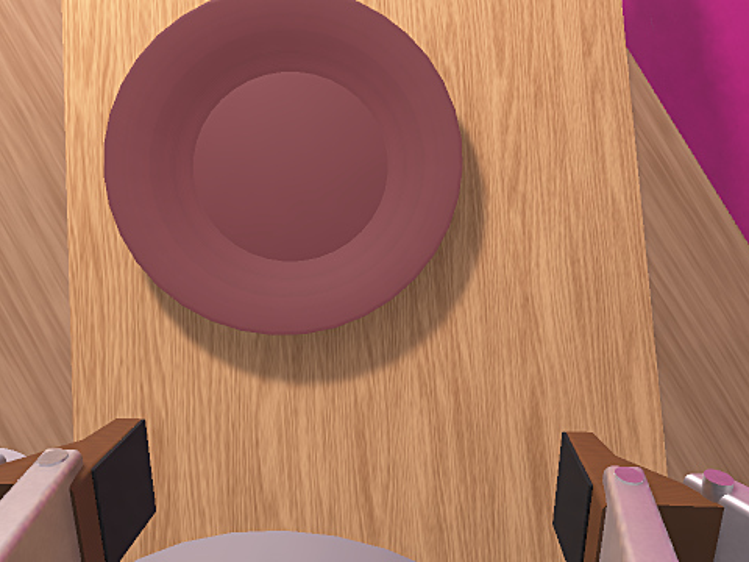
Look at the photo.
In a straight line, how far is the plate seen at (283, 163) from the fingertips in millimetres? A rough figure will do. 291
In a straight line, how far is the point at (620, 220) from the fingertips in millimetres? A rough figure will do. 324
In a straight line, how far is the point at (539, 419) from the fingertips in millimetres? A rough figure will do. 279
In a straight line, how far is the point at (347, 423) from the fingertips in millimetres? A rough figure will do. 255
